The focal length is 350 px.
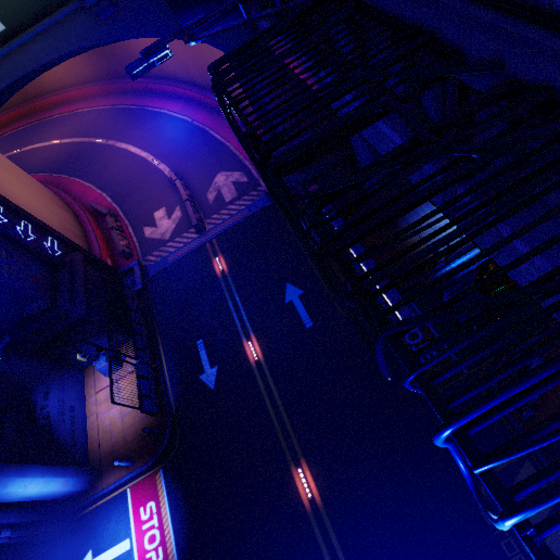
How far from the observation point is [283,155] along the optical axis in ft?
11.2

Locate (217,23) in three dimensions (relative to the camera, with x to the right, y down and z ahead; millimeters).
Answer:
(-1011, -4254, 5798)

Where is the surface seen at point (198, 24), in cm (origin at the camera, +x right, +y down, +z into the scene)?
(-118, -375, 516)

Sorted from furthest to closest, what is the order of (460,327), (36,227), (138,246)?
1. (138,246)
2. (36,227)
3. (460,327)

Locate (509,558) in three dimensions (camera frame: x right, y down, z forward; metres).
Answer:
(7.16, 8.66, 10.38)

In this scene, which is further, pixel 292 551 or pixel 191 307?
pixel 191 307

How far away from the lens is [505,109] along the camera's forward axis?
106 inches

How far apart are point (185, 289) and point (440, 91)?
743 inches

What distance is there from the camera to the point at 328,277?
125 inches

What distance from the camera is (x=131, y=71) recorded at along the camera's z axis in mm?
5276

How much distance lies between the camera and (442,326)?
47.2ft

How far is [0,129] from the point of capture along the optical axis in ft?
151

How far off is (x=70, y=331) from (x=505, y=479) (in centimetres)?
1978

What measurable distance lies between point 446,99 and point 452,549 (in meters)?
13.5

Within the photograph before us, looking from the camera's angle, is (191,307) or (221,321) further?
(191,307)

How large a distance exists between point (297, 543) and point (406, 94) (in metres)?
14.9

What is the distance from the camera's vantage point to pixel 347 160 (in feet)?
54.4

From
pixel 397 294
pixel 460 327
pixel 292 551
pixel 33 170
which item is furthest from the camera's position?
pixel 33 170

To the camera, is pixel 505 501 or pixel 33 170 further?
pixel 33 170

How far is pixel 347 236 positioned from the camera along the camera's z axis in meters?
2.70

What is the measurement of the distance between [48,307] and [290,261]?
465 inches

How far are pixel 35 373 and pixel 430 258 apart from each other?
20.7m

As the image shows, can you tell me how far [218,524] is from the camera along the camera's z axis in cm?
1425
